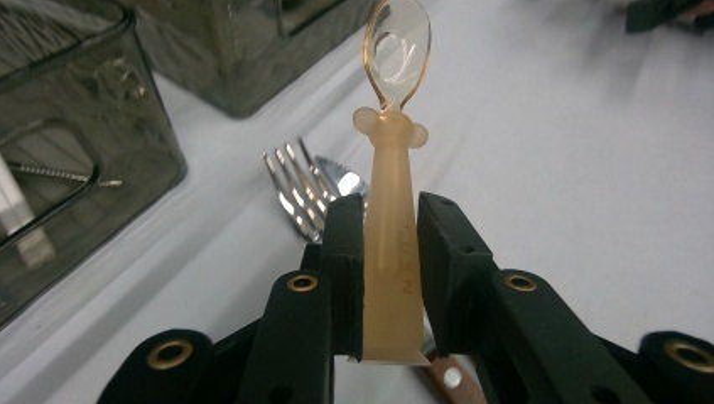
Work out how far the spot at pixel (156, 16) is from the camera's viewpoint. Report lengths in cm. about 17 cm
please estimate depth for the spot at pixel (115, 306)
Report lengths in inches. about 5 in
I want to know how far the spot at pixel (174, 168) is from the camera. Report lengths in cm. about 16 cm
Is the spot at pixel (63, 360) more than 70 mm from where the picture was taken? yes
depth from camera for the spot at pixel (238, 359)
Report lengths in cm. about 6 cm
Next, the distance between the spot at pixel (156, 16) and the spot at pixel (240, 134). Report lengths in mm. about 64 mm
